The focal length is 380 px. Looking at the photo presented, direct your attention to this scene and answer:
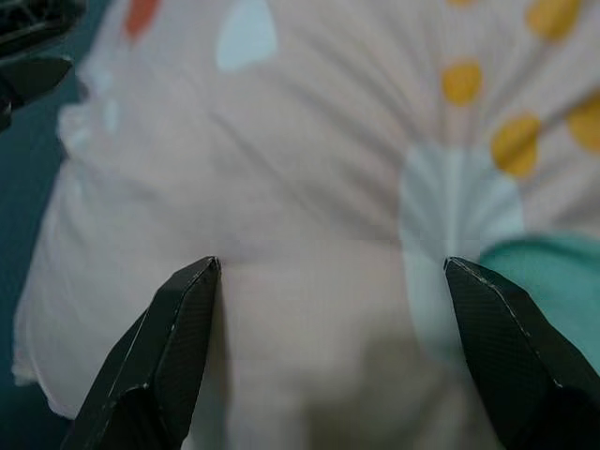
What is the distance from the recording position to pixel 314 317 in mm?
98

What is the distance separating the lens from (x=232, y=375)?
0.101 meters

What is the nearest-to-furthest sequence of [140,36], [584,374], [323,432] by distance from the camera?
[584,374]
[323,432]
[140,36]

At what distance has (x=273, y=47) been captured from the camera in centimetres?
11.1

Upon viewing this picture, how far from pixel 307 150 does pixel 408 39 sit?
0.142 feet

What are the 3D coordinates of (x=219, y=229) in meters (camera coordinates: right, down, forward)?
(-0.024, 0.002, 0.112)

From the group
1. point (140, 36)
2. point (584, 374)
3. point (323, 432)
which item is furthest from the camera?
point (140, 36)

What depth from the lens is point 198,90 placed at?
4.80 inches

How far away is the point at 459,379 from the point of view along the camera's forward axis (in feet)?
0.310

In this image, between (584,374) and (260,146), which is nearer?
(584,374)

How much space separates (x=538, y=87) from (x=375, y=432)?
0.328 feet

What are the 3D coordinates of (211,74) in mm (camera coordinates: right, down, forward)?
(-29, -47, 121)

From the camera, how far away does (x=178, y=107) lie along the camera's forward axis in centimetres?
12.5

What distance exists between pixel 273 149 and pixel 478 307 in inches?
2.61

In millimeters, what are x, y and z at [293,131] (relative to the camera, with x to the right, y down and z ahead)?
(-2, -25, 105)

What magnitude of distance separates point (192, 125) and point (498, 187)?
9.4 cm

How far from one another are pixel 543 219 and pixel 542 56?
0.044 meters

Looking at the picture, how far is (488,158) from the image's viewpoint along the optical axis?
0.105 meters

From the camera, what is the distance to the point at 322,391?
9.3 cm

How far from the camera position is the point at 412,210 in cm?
10.6

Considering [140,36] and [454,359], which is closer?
[454,359]

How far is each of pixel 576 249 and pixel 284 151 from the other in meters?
0.081
